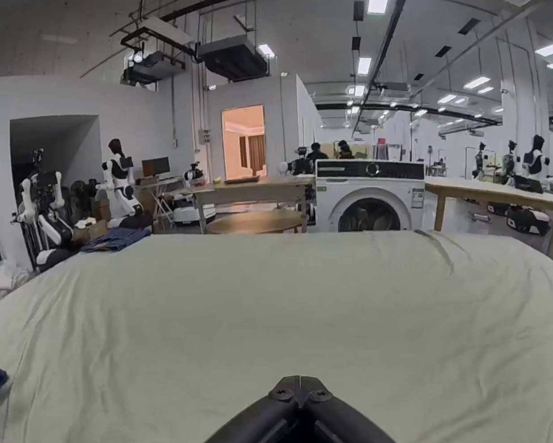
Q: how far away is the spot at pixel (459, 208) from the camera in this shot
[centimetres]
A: 424.9 cm.
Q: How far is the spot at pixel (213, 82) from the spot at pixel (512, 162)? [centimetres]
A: 715.8 cm.
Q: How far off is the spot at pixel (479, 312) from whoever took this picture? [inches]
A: 13.8 in.
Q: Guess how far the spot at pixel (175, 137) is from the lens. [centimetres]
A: 585.7 cm.
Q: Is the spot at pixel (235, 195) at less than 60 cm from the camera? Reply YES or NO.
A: NO.
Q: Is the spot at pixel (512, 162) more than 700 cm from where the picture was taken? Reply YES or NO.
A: NO.
